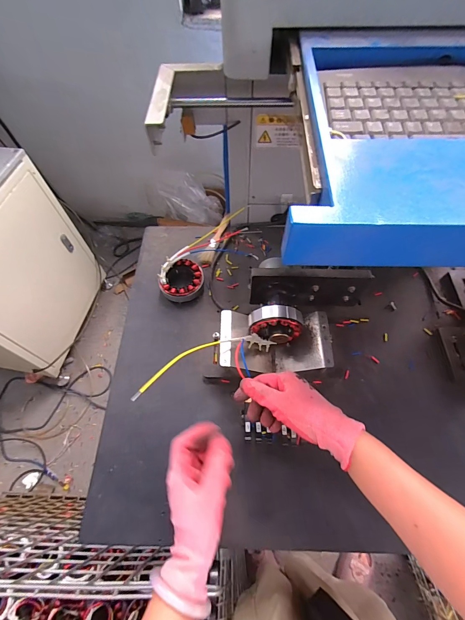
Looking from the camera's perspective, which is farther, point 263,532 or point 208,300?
point 208,300

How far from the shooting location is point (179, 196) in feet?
4.27

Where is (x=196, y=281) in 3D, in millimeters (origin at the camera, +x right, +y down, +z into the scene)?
(-71, -56, 587)

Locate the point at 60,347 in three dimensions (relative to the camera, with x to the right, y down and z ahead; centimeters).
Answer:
(-70.6, 15.2, 123.0)

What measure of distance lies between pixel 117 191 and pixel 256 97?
146.4cm

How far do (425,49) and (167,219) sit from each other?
3.898ft

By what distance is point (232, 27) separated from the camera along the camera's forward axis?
0.35 meters

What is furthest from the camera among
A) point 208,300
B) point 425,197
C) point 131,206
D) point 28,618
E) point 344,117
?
point 131,206

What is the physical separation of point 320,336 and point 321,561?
92.8 centimetres

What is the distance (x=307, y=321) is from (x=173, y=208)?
1026 millimetres

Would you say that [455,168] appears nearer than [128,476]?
Yes

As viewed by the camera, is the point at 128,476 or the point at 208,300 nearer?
the point at 128,476

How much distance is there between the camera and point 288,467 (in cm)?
44.8

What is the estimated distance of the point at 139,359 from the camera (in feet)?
1.76

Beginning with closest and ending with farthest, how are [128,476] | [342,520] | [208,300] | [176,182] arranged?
[342,520]
[128,476]
[208,300]
[176,182]

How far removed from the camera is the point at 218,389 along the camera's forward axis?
1.720 ft

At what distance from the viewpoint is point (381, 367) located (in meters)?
0.54

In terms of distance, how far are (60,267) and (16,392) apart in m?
0.61

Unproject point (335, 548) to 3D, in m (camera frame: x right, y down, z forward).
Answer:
(0.138, 0.319, 0.402)

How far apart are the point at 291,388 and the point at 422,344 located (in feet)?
1.11

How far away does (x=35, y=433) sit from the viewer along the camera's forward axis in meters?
1.23

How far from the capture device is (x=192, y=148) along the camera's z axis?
1201 millimetres

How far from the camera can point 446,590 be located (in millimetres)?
256
